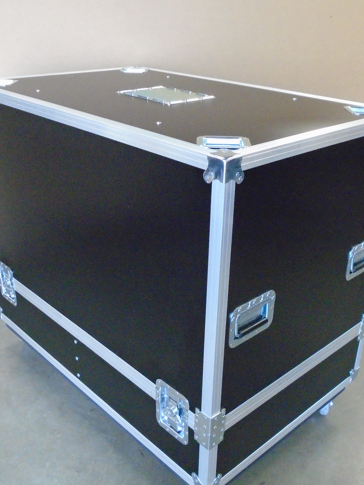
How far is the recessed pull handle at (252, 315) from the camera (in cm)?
119.0
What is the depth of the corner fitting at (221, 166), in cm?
98.3
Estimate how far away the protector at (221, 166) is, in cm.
98.3
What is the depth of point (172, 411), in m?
1.322
